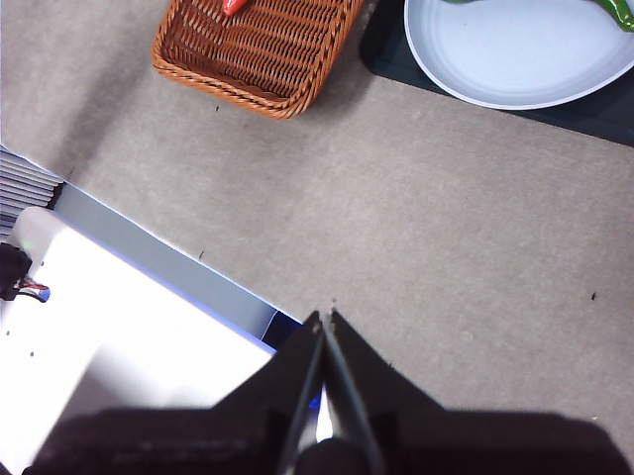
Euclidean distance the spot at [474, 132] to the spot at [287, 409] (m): 0.350
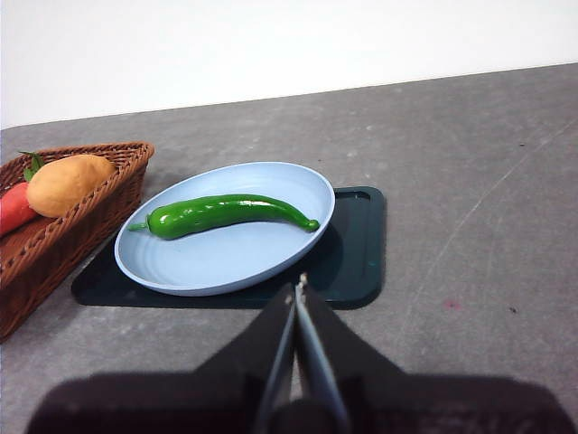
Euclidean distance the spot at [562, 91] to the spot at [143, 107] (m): 0.709
